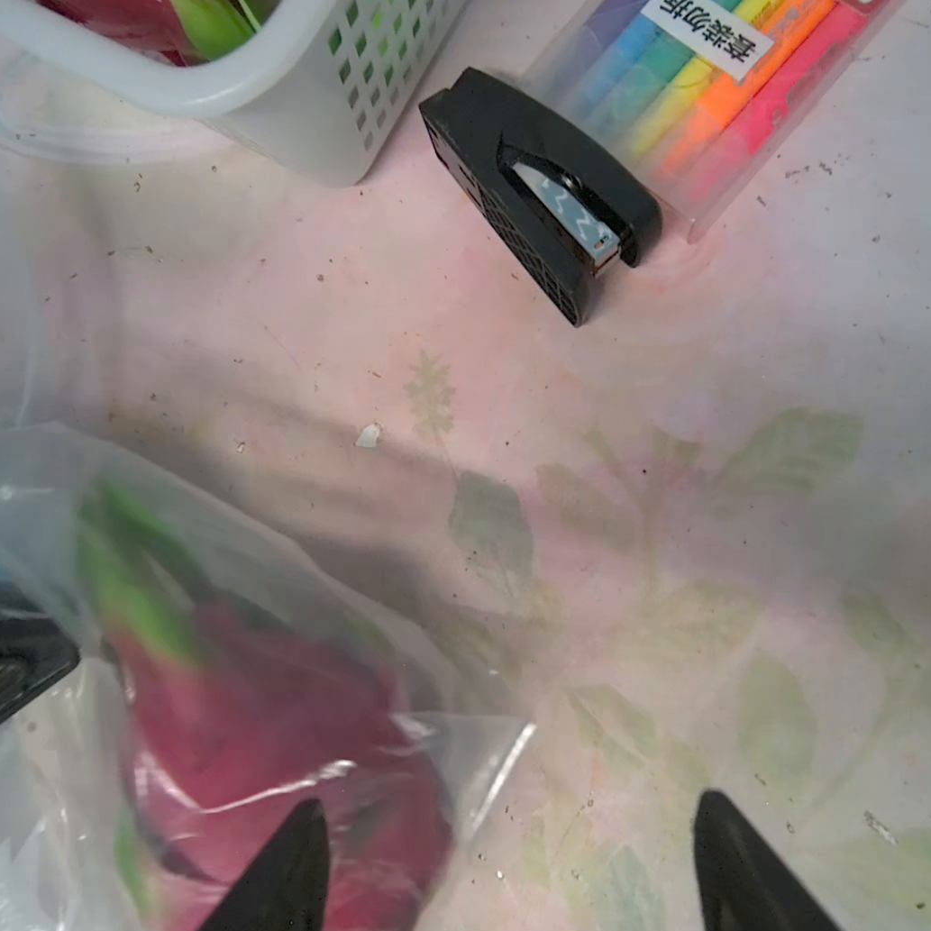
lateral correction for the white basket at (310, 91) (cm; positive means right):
-6
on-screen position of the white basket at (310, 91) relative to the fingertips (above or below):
above
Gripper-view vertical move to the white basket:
up
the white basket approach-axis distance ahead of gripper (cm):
17
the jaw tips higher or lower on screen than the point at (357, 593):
lower
